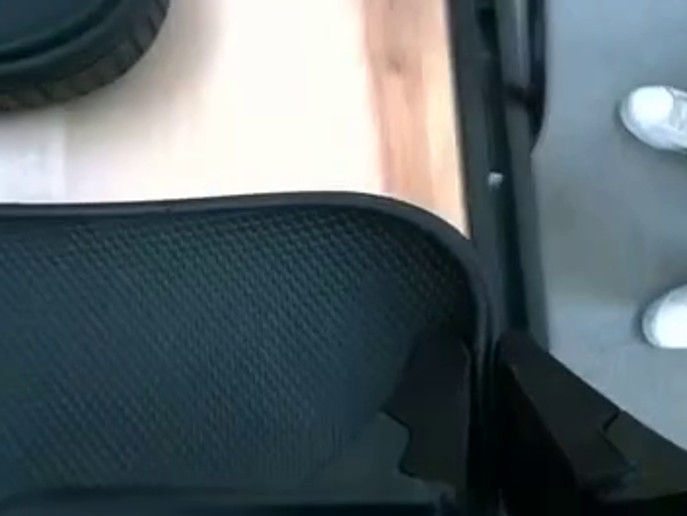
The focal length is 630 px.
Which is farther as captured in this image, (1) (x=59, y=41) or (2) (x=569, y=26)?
(2) (x=569, y=26)

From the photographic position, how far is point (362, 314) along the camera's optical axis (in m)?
0.128

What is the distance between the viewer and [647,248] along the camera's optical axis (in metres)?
1.028

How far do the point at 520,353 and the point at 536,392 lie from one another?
0.014m

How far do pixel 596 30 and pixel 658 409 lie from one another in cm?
67.3

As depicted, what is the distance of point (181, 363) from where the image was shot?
0.451 ft

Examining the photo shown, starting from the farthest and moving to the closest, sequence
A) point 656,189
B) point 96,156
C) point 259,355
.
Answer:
point 656,189, point 96,156, point 259,355

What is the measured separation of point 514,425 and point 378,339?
4.9 cm

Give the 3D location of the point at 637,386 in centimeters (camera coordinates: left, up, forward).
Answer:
(-49.3, -21.7, 100.2)

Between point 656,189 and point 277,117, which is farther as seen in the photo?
point 656,189

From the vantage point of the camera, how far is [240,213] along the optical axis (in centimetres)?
13.2

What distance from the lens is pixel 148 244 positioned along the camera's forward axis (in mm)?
137

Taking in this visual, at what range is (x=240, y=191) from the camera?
0.170 meters

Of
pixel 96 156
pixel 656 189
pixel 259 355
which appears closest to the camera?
pixel 259 355

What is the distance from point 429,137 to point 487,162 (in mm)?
18

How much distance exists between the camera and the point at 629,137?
105.0cm

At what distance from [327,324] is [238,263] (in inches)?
0.87

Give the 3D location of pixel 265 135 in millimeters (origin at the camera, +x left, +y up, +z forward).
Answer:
(20, 33, 173)

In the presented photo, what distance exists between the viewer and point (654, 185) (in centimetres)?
104.3

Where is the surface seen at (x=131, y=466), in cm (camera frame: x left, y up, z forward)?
(4.4, -4.4, 14.0)

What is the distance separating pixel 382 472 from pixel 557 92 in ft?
3.599

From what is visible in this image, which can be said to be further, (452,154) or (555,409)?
(452,154)

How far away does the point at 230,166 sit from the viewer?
0.560 ft
